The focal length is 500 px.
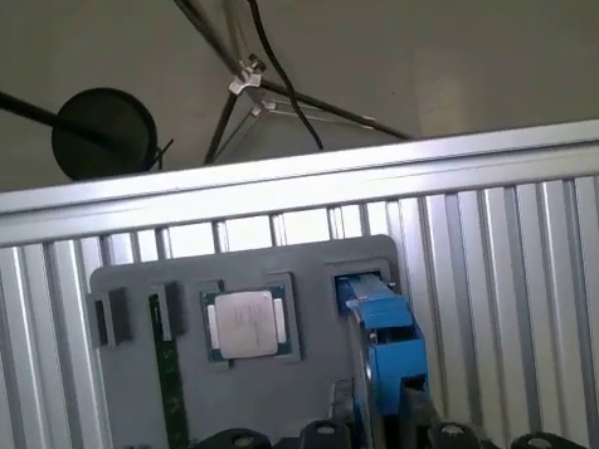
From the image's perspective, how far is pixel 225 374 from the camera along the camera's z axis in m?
0.332

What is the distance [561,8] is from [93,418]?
1.264 meters

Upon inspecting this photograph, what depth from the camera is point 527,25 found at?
1134 mm

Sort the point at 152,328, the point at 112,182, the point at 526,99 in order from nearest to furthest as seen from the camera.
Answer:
the point at 152,328 → the point at 112,182 → the point at 526,99

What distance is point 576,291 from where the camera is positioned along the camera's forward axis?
0.333 meters

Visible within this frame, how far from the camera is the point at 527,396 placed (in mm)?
327

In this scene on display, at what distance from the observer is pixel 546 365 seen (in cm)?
32.5

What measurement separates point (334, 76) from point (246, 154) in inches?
10.70

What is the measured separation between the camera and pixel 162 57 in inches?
47.02

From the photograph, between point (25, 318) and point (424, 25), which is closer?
point (25, 318)

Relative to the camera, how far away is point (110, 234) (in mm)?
358

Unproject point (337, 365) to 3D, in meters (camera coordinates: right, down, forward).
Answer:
(0.026, 0.094, 0.327)

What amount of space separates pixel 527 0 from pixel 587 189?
100.4 cm

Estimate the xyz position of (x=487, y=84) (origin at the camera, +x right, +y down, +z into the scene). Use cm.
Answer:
(43.2, -32.1, 112.5)

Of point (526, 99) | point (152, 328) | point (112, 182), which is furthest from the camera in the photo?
point (526, 99)

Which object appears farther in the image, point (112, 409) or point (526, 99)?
point (526, 99)

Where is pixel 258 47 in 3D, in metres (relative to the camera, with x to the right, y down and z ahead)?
(-0.093, -0.412, 1.181)

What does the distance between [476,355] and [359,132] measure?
0.846 m

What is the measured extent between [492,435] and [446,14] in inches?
41.97

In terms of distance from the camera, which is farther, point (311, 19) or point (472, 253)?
point (311, 19)

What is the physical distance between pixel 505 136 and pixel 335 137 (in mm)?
793

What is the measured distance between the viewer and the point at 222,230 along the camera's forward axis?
0.355 m

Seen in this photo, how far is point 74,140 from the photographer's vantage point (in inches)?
43.84
